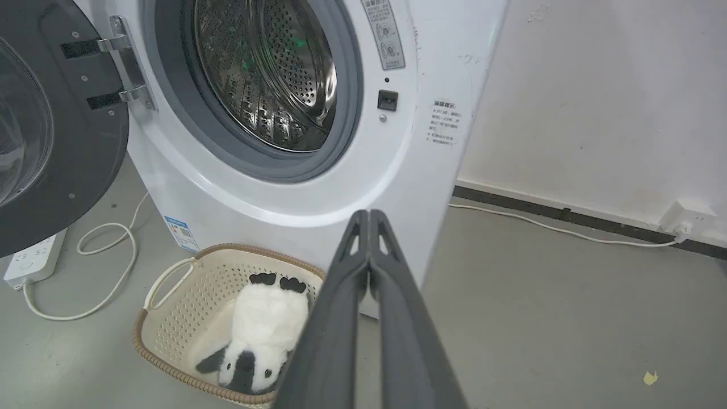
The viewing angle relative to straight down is 50°.
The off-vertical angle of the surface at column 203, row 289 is 9°.
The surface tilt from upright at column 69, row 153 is 1°.
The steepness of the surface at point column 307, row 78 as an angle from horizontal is 86°.
